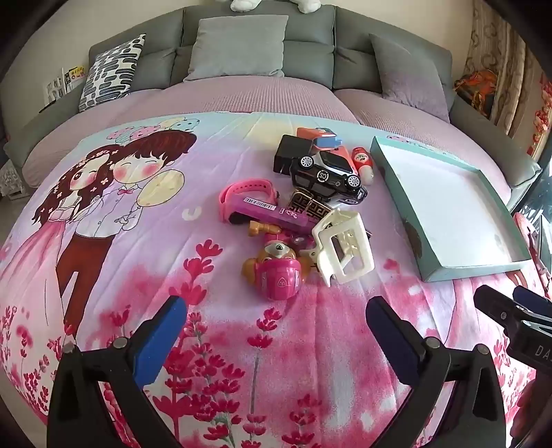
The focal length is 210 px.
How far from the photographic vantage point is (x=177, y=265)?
0.539ft

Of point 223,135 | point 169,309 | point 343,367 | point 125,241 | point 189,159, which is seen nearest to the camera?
point 169,309

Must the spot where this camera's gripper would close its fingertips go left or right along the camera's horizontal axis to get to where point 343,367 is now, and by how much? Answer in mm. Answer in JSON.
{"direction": "right", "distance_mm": 47}

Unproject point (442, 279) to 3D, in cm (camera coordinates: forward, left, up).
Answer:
(16.3, -17.1, -4.3)

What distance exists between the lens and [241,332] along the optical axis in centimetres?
13.6

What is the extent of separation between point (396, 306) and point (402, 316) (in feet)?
0.035

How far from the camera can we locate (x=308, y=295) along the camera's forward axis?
157 mm

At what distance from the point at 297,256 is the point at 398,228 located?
0.131 metres

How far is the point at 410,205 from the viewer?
0.628 feet

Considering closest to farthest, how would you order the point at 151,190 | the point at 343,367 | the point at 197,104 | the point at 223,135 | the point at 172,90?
the point at 343,367, the point at 151,190, the point at 223,135, the point at 197,104, the point at 172,90

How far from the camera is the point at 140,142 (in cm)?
28.7

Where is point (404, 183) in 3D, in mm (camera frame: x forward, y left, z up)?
(256, -185, 78)

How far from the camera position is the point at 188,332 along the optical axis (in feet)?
0.430

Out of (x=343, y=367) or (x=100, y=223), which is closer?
(x=343, y=367)

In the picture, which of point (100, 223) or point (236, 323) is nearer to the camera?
point (236, 323)

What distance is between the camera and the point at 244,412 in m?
0.098

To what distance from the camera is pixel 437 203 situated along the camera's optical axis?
23.6 cm

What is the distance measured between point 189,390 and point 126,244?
148 mm

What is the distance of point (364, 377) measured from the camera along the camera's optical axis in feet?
0.375

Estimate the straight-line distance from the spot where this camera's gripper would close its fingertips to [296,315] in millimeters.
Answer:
32

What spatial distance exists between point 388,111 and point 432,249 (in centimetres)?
59.0

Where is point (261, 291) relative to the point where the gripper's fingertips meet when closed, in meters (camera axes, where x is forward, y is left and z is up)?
(0.010, 0.009, -0.002)

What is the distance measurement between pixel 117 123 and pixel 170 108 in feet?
0.612

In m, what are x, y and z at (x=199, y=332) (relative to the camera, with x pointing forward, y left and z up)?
(0.132, 0.053, -0.067)

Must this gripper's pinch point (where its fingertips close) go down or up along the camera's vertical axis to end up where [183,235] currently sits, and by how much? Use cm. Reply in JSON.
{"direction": "up", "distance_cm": 3.7}

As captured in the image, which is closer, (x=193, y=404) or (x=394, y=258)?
(x=193, y=404)

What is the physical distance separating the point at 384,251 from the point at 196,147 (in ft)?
0.923
